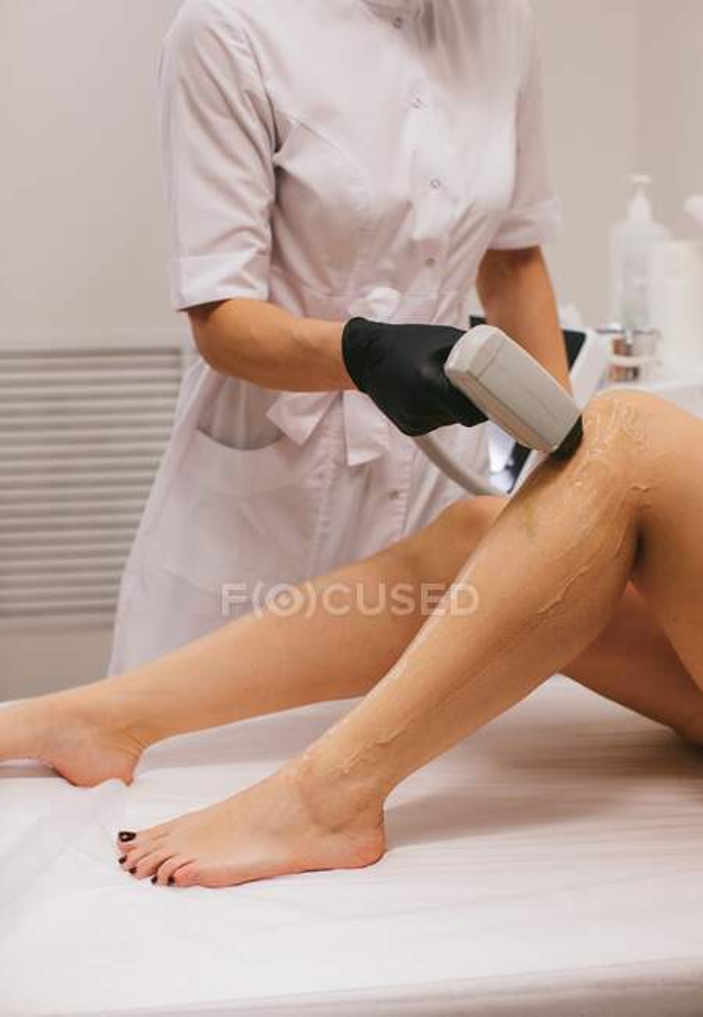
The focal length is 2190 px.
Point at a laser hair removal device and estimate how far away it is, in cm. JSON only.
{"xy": [515, 391], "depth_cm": 183.9}
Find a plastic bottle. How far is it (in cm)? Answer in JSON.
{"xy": [634, 258], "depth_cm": 302.8}
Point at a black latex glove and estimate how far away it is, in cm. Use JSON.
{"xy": [407, 373], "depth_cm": 191.4}
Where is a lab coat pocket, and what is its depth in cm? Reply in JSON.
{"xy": [238, 515], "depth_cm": 233.8}
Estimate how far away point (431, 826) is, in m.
1.961
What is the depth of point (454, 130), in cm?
229.4
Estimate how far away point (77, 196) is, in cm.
343.2
